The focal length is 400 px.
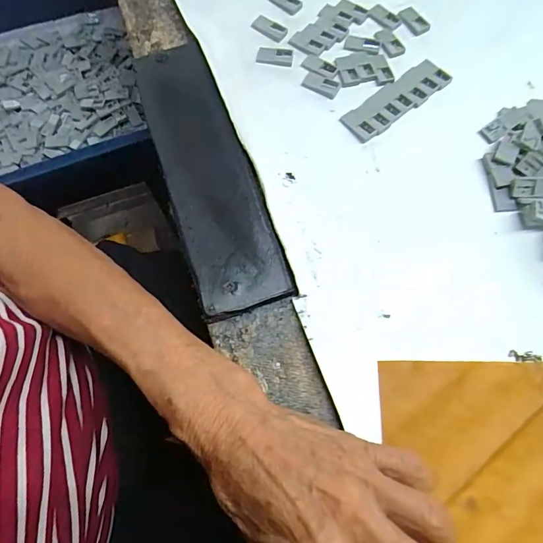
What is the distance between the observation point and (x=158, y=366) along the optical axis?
0.708 ft

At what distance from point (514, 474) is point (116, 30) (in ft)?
2.184

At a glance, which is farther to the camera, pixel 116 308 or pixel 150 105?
pixel 150 105

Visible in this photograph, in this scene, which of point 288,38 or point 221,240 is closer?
point 221,240

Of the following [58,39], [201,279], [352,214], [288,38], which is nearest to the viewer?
[201,279]

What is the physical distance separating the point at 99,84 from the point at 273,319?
42.3cm

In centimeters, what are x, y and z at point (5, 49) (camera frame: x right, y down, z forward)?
(-37.6, -31.3, 56.5)

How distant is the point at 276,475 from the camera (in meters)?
0.185

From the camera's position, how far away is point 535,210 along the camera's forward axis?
0.865 ft

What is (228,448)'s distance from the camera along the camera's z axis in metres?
0.195

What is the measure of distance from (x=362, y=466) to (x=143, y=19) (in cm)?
37.8

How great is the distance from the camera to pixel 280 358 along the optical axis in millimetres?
247

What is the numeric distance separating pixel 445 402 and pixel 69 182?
1.486 ft

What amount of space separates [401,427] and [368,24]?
12.34 inches

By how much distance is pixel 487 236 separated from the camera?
0.273 meters

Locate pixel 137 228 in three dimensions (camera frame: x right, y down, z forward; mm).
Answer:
(-172, -55, 511)

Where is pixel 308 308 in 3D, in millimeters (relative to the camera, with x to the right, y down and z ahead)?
(23, 24, 252)

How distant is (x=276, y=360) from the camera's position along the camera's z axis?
247mm

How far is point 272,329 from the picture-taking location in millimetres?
253

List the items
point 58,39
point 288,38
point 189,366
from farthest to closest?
point 58,39, point 288,38, point 189,366

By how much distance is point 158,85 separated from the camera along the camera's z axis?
0.303 metres

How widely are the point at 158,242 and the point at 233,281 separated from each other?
0.303 metres

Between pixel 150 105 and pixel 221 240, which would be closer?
pixel 221 240
